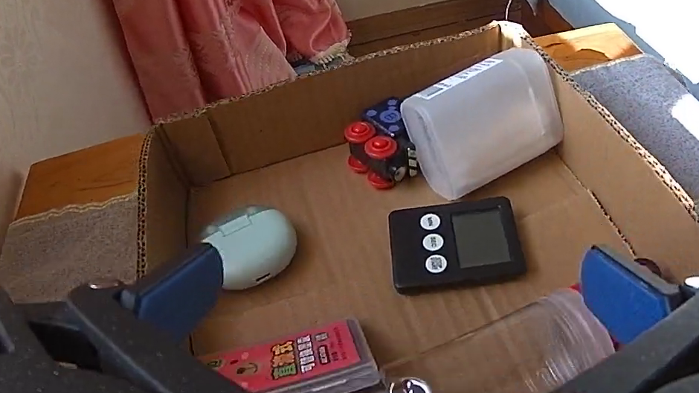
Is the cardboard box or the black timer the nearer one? the black timer
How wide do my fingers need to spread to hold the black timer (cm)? approx. 6.9 cm
